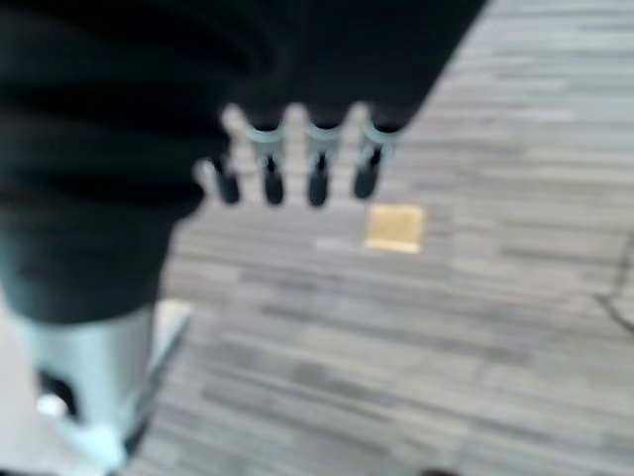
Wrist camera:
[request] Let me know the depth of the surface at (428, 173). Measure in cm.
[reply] It's roughly 69.6 centimeters from the lens.
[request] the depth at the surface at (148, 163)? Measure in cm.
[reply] Roughly 7.7 centimeters from the viewpoint.
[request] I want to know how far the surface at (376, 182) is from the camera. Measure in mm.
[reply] Its depth is about 133 millimeters.
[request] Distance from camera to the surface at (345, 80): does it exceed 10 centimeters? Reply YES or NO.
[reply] NO
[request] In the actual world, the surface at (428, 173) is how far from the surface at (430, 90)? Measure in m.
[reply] Looks like 0.679 meters.
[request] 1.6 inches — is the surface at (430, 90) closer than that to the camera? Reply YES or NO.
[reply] NO
